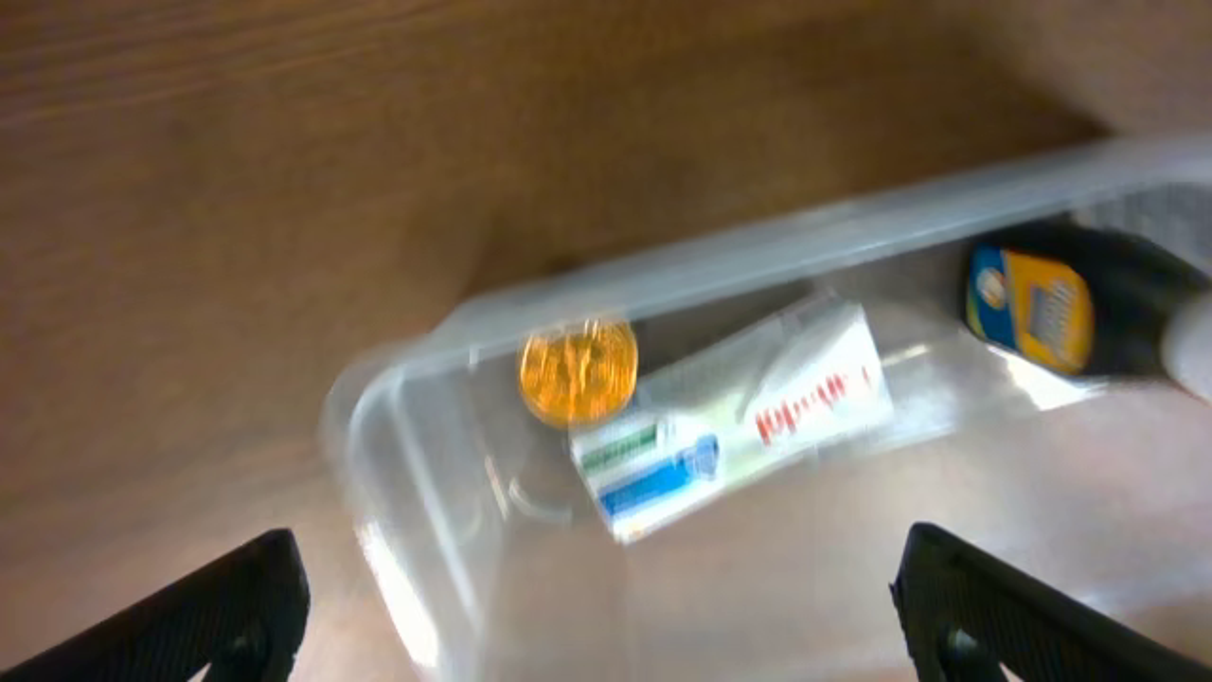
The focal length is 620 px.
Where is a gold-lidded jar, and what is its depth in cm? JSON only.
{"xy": [578, 362], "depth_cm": 20.5}
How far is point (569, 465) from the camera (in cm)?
27.8
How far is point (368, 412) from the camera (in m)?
0.172
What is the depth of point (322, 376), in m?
0.260
